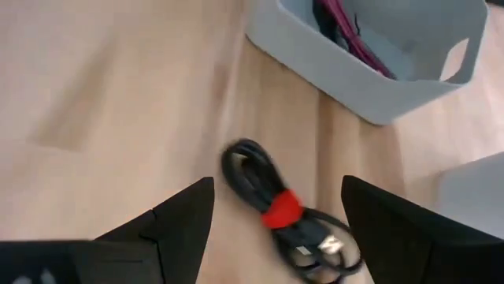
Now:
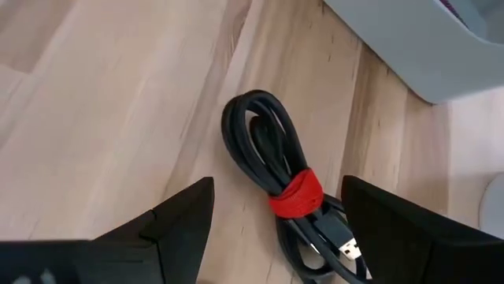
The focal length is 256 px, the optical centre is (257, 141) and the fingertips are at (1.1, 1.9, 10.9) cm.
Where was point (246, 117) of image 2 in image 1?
[238, 159]
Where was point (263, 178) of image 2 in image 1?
[255, 201]
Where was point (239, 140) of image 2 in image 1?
[235, 176]
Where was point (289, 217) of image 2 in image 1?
[277, 227]
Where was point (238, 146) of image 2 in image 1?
[234, 180]
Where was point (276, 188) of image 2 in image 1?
[265, 207]
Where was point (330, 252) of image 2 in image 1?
[313, 250]
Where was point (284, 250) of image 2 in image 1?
[280, 256]
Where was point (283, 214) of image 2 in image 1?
[272, 225]
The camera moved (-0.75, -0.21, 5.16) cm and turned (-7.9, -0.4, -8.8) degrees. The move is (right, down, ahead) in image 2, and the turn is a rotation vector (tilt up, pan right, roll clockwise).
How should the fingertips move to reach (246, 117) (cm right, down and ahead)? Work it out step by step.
In image 1: (238, 159)
Lens distortion: small
Without the rotation = (238, 159) rotated by (7.9, 0.4, 8.8) degrees = (240, 121)
Shift in x = 240 − 246 = -6 px, too small to triangulate
Depth by eye ≈ 14.7 cm
Right of the camera = (x − centre x) × depth ÷ focal length = (246 − 257) × 14.7 ÷ 256 = -0.6 cm
Down from the camera = (y − centre y) × depth ÷ focal length = (117 − 141) × 14.7 ÷ 256 = -1.4 cm
Offset = (right, down, depth) − fingertips = (-0.6, -1.4, 14.7) − (1.1, 1.9, 10.9) = (-1.7, -3.3, 3.8) cm
Would the fingertips close on that exact spot? no
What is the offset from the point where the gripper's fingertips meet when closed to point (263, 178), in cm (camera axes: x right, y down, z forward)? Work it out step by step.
In image 1: (255, 201)
Lens distortion: small
Without the rotation = (255, 201) rotated by (7.9, 0.4, 8.8) degrees = (251, 164)
Shift in y = 164 − 178 = -14 px
Pixels from centre = 164 − 141 = 23 px
Depth = (focal length × move down − pixels from centre × move ahead) ÷ shift = (256 × (-0.21) − 23 × 5.16) ÷ (-14) = (-53.76 − 118.68) ÷ (-14) = -172.44 ÷ (-14) = 12.3 cm
Right of the camera = (x − centre x) × depth ÷ focal length = (263 − 257) × 12.3 ÷ 256 = 0.3 cm
Down from the camera = (y − centre y) × depth ÷ focal length = (178 − 141) × 12.3 ÷ 256 = 1.8 cm
Offset = (right, down, depth) − fingertips = (0.3, 1.8, 12.3) − (1.1, 1.9, 10.9) = (-0.8, -0.1, 1.4) cm
Would the fingertips close on that exact spot? maybe
